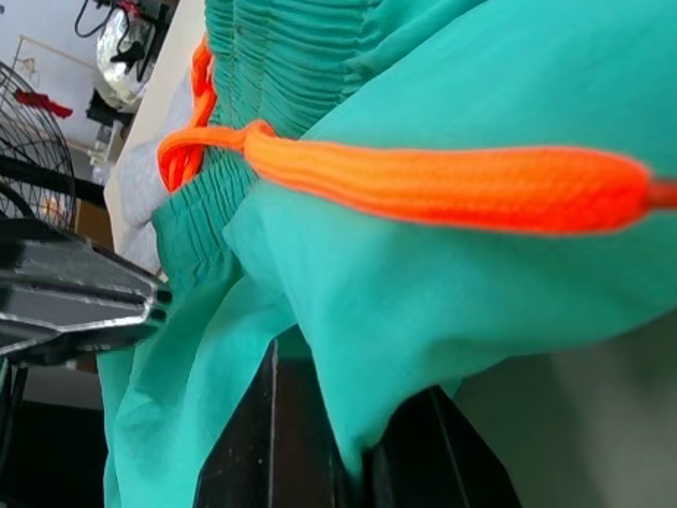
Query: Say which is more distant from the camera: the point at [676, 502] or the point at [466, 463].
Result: The point at [676, 502]
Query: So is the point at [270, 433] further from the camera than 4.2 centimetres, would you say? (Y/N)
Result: Y
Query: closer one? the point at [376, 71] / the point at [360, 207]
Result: The point at [360, 207]
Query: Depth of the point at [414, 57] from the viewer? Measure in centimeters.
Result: 8 centimetres
